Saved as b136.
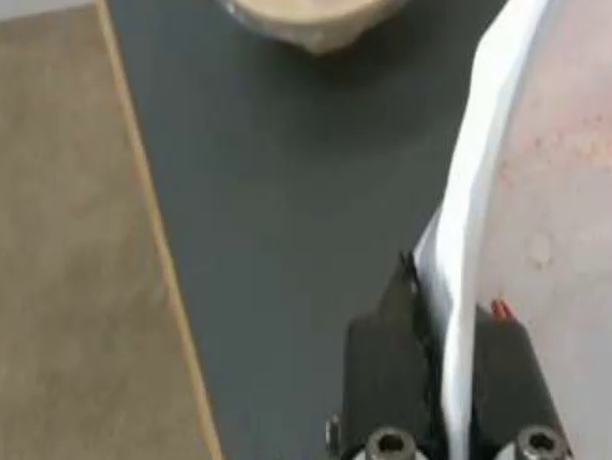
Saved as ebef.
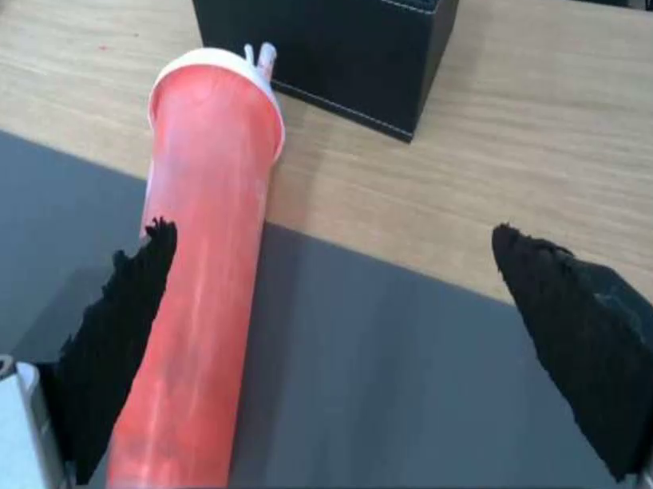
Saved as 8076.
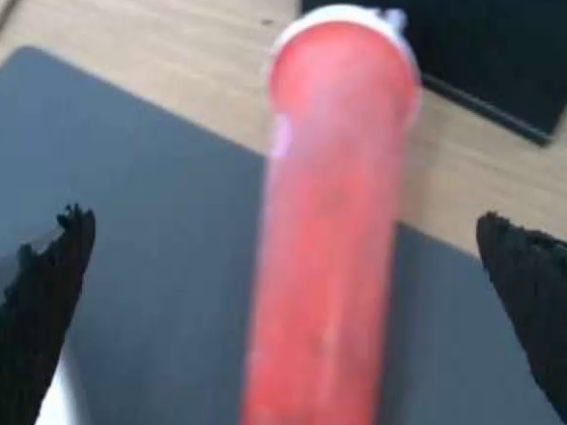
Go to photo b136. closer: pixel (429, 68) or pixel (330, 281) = pixel (330, 281)
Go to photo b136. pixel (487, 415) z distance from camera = 0.10 meters
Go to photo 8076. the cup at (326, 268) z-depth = 0.21 meters
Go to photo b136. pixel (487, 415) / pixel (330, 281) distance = 0.24 meters
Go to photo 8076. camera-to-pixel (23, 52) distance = 0.37 meters
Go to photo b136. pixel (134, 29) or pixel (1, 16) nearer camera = pixel (134, 29)
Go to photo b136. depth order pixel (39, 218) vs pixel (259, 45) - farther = pixel (39, 218)
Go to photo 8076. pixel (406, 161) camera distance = 0.33 meters
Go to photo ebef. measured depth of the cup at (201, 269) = 0.20 meters
